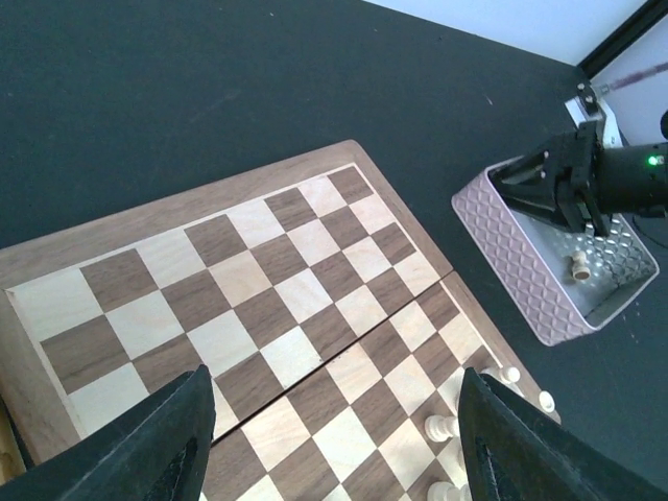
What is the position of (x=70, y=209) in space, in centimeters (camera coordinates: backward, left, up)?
(-25.7, 16.8, 2.8)

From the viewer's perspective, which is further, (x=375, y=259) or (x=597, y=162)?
(x=597, y=162)

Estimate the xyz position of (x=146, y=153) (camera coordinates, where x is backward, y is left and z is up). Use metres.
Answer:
(-0.297, 0.138, 0.072)

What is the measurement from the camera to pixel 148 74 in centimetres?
33.0

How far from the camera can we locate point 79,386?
0.198m

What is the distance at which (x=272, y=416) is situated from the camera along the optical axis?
22.8 cm

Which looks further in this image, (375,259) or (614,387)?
(614,387)

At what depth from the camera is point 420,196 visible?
1.304ft

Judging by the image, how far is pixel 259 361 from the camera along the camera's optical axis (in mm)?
239

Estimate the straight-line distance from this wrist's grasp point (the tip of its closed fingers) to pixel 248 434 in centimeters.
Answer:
14.7

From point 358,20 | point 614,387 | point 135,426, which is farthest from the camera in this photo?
point 358,20

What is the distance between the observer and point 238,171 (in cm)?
32.3

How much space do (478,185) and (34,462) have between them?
0.367 metres

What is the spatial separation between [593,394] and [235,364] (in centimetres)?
33.5

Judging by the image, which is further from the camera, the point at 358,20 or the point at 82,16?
the point at 358,20

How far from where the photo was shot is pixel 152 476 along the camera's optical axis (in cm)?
6.8

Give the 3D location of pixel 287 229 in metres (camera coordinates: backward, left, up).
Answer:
(-0.289, 0.034, 0.017)

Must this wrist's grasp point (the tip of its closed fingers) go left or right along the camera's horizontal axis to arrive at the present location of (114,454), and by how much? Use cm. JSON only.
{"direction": "left", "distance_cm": 3.2}

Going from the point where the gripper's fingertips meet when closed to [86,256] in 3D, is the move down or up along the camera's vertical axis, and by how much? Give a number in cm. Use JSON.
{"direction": "up", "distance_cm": 3.1}

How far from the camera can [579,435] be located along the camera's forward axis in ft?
1.137

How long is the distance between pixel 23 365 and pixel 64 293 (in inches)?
1.53

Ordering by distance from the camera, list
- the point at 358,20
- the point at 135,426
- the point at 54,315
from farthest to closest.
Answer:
1. the point at 358,20
2. the point at 54,315
3. the point at 135,426

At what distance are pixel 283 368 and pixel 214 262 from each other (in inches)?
3.07

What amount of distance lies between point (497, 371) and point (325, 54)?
13.98 inches

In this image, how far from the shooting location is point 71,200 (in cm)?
26.0

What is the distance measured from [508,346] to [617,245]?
0.231 meters

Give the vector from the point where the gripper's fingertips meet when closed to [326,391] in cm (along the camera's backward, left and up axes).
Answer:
(-15.2, 0.6, -5.1)
